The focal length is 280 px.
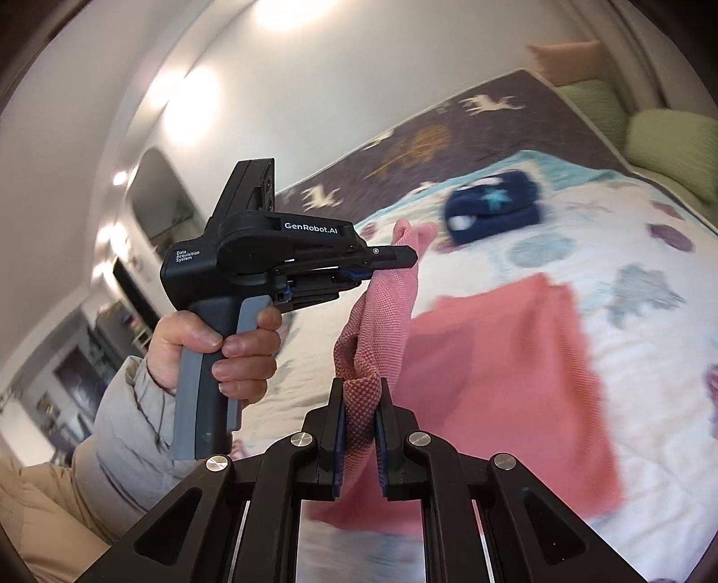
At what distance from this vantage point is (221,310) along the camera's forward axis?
0.151 m

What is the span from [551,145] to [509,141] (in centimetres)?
16.6

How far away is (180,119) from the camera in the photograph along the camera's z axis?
1349 mm

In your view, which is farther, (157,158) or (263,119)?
(157,158)

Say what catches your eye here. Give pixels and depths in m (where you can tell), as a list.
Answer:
- quilt (651, 359)
- pink garment (507, 359): 0.214 m

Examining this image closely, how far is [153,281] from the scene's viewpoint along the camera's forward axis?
8.674 ft

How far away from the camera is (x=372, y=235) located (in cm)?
96.1

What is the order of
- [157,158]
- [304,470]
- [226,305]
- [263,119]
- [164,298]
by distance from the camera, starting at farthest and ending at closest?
1. [164,298]
2. [157,158]
3. [263,119]
4. [226,305]
5. [304,470]

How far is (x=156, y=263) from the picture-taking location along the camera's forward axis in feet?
8.255

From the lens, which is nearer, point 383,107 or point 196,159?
point 383,107

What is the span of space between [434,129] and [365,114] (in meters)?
0.413

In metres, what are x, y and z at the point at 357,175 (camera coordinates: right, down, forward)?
(-0.019, -0.672, 1.198)

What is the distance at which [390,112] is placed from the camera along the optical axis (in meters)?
1.120

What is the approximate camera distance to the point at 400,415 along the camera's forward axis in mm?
97

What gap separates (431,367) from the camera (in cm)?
26.3

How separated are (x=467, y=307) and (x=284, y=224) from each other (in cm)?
24.3

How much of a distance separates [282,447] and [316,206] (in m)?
1.396

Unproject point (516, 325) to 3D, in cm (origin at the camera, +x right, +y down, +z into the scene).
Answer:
(14.9, 0.9, 23.8)
